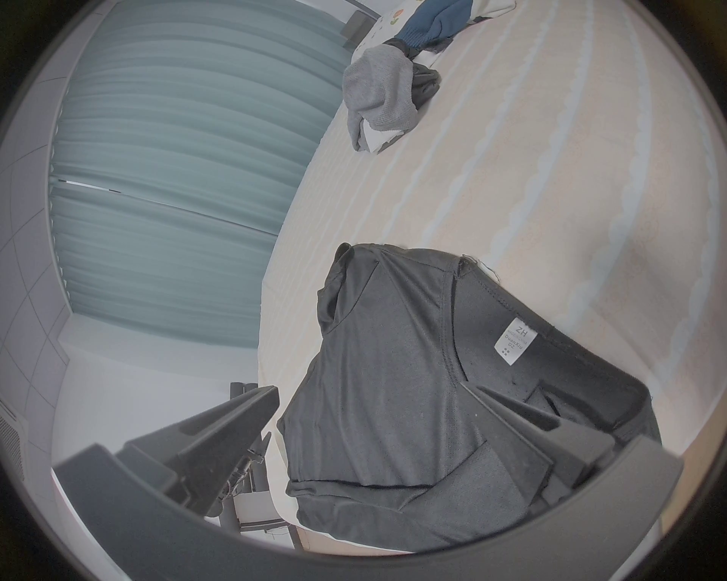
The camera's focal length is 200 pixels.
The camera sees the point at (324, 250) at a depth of 17.7 inches.
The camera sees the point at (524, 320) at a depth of 4.5 inches.
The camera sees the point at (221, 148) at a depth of 38.3 inches.
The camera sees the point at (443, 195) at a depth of 7.8 inches.
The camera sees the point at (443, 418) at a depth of 5.7 inches.
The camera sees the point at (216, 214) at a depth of 48.9 inches.
